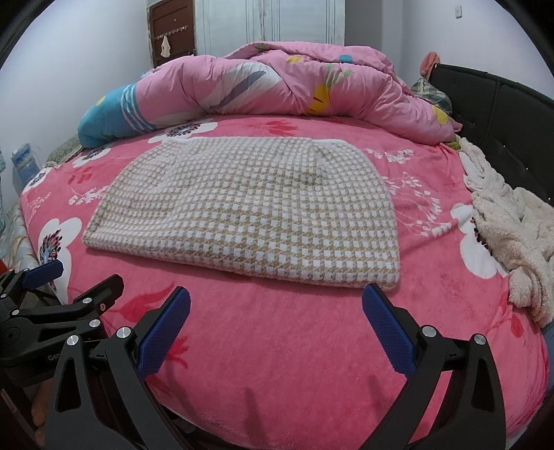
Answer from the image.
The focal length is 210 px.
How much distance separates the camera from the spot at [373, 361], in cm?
16.1 cm
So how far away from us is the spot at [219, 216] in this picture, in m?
0.267 m
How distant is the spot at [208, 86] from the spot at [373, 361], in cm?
84.8 cm
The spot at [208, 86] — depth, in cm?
61.6 cm
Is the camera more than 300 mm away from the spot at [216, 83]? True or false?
True
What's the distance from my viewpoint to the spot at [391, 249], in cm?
24.1 cm
